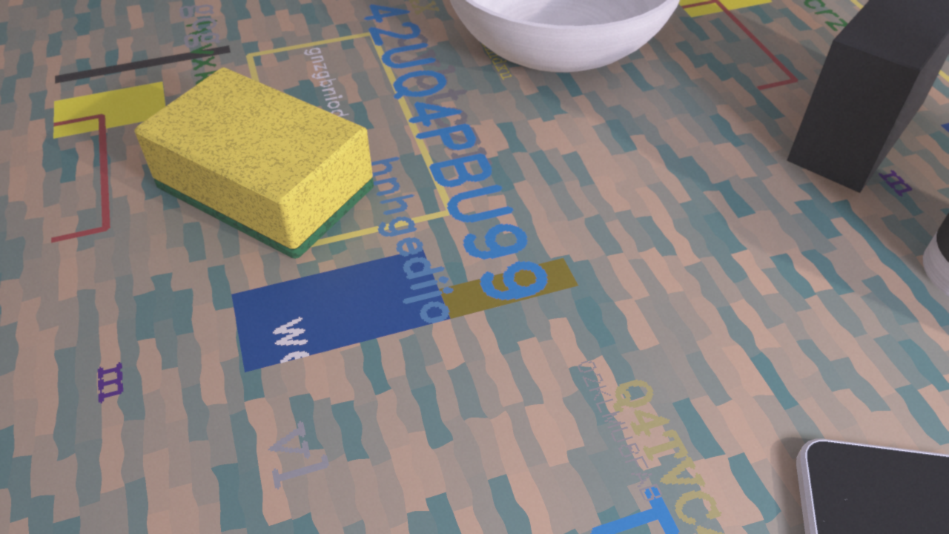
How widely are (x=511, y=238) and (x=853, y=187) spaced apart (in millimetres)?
179

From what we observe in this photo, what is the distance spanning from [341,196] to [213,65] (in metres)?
0.16

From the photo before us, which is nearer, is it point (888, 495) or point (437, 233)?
point (888, 495)

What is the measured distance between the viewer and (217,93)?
40.2 cm

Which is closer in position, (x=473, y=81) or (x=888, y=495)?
(x=888, y=495)

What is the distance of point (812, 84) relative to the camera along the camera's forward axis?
473 millimetres

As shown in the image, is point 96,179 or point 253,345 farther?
point 96,179

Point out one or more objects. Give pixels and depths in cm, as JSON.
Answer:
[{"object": "sponge", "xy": [258, 159], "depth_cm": 36.9}]

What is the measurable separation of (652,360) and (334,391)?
13.5 cm

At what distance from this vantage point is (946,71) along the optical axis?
1.580 feet

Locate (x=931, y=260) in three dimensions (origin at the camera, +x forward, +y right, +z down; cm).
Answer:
(37.1, 21.1, -0.3)

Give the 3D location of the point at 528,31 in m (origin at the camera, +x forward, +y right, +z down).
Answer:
(0.423, 0.028, -0.124)

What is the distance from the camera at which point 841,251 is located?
385 mm

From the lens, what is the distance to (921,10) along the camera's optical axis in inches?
15.25

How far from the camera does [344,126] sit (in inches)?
15.16

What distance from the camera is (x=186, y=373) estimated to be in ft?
1.11

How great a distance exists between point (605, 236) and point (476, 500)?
15.0cm

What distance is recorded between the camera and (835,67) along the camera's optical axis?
379 millimetres
